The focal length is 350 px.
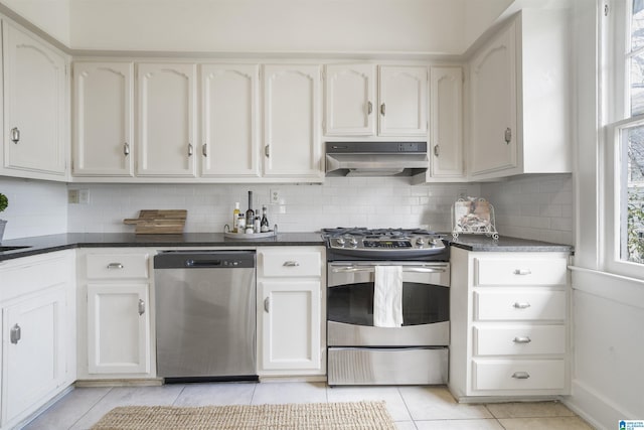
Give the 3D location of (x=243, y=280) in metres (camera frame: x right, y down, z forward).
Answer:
(-0.49, 0.41, 2.18)

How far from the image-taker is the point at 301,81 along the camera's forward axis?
250 cm

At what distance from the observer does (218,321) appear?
2.18 meters

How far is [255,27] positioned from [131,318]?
6.95ft

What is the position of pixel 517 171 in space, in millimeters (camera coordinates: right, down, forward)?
(1146, -253, 2039)

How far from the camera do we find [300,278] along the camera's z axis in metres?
2.22

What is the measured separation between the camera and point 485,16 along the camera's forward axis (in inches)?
86.2

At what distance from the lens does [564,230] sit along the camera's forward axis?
2.07 m

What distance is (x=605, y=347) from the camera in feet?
5.88

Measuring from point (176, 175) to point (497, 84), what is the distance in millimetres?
2244

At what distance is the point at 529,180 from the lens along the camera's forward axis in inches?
93.9

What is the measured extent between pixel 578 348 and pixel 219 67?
287cm

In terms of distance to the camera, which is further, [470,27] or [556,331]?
[470,27]

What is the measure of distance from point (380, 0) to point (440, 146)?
3.70ft

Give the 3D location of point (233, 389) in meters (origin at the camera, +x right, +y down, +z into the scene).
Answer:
(-0.56, 1.10, 2.20)

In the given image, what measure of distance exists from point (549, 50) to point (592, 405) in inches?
77.0

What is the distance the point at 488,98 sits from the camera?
7.58 feet

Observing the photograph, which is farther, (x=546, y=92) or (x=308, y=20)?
(x=308, y=20)

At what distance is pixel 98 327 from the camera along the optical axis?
7.12 feet

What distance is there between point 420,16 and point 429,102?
1.98 ft

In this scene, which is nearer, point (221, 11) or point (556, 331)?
point (556, 331)
